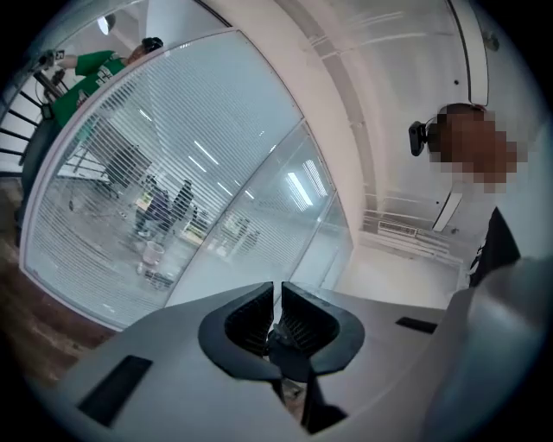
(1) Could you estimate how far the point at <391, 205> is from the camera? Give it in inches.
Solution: It's roughly 90.8 in from the lens.
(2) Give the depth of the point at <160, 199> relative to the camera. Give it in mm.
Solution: 534 mm, roughly.
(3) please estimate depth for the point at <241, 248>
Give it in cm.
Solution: 90.5 cm or so.
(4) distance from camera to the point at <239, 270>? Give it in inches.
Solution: Roughly 36.7 in from the viewpoint.
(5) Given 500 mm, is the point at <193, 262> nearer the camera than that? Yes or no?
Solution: no
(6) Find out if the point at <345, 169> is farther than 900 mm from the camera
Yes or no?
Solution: yes
